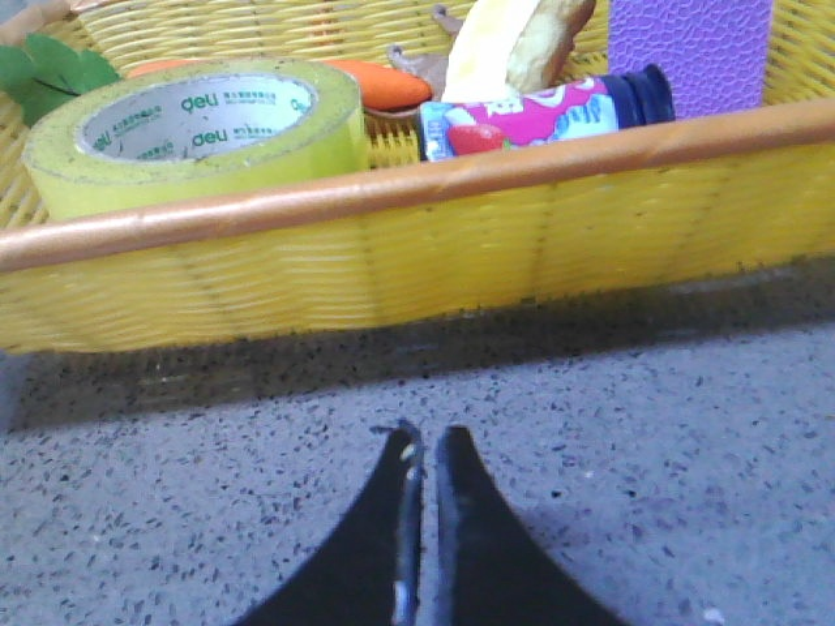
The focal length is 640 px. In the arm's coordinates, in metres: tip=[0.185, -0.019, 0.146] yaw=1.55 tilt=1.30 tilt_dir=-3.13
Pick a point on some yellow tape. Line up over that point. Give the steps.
Yellow tape: pixel (213, 127)
Where the gripper would land: (449, 587)
Error right in the image ≈ -0.083 m
Error up in the image ≈ 0.180 m
Image right, in the arm's axes = (cos(yaw), sin(yaw)) = (cos(1.55), sin(1.55)) = (0.021, 1.000)
Image up, in the arm's axes = (-sin(yaw), cos(yaw)) = (-1.000, 0.021)
Move = error right × image right + error up × image up = -0.083 × (0.021, 1.000) + 0.180 × (-1.000, 0.021) = (-0.182, -0.079) m
Goal = tip + move = (0.185, -0.019) + (-0.182, -0.079) = (0.003, -0.098) m
Distance to move = √((-0.182)² + (-0.079)²) = 0.198 m
Already lined up (within 0.02 m)? 0.198 ≥ 0.02, so no
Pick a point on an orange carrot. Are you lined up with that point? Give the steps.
Orange carrot: pixel (386, 88)
Where the gripper would land: (449, 587)
Error right in the image ≈ -0.014 m
Error up in the image ≈ 0.236 m
Image right, in the arm's axes = (cos(yaw), sin(yaw)) = (cos(1.55), sin(1.55)) = (0.021, 1.000)
Image up, in the arm's axes = (-sin(yaw), cos(yaw)) = (-1.000, 0.021)
Move = error right × image right + error up × image up = -0.014 × (0.021, 1.000) + 0.236 × (-1.000, 0.021) = (-0.236, -0.009) m
Goal = tip + move = (0.185, -0.019) + (-0.236, -0.009) = (-0.051, -0.028) m
Distance to move = √((-0.236)² + (-0.009)²) = 0.236 m
Lined up (within 0.02 m)? 0.236 ≥ 0.02, so no
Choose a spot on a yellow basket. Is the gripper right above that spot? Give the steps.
Yellow basket: pixel (709, 196)
Where the gripper would land: (449, 587)
Error right in the image ≈ 0.073 m
Error up in the image ≈ 0.063 m
Image right, in the arm's axes = (cos(yaw), sin(yaw)) = (cos(1.55), sin(1.55)) = (0.021, 1.000)
Image up, in the arm's axes = (-sin(yaw), cos(yaw)) = (-1.000, 0.021)
Move = error right × image right + error up × image up = 0.073 × (0.021, 1.000) + 0.063 × (-1.000, 0.021) = (-0.061, 0.074) m
Goal = tip + move = (0.185, -0.019) + (-0.061, 0.074) = (0.124, 0.055) m
Distance to move = √((-0.061)² + 0.074²) = 0.096 m
Lined up (within 0.02 m)? 0.096 ≥ 0.02, so no
